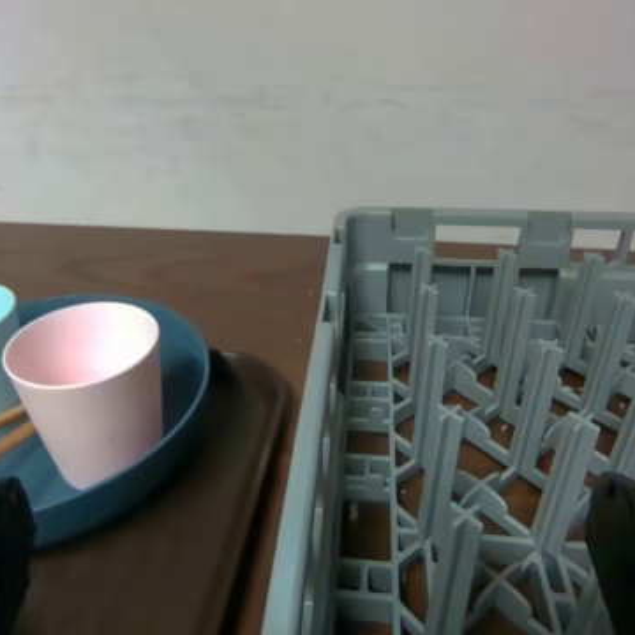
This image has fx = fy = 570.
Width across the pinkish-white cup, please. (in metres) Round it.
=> 0.07 meters
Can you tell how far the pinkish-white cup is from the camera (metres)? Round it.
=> 0.31 meters
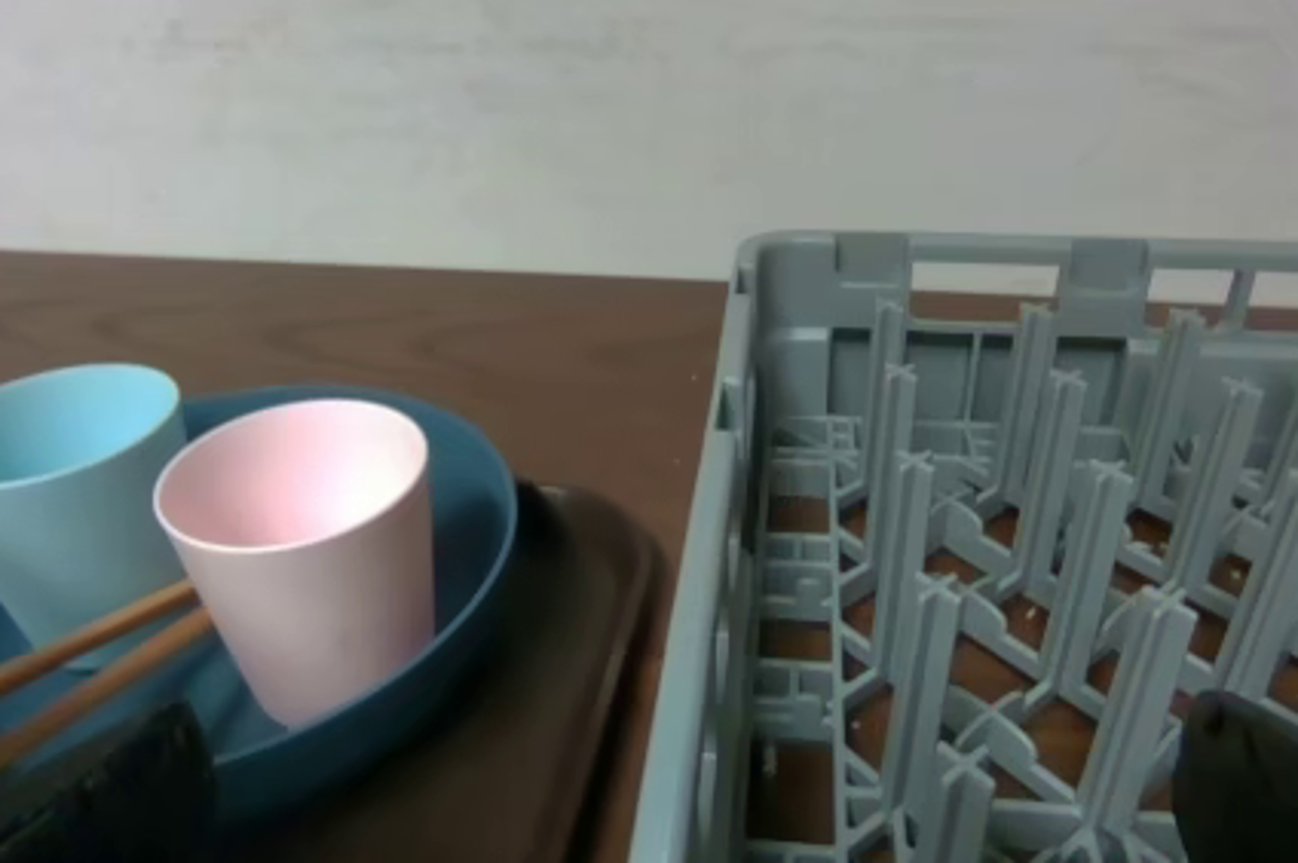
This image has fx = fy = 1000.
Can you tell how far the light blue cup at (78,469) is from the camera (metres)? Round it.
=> 0.28 meters
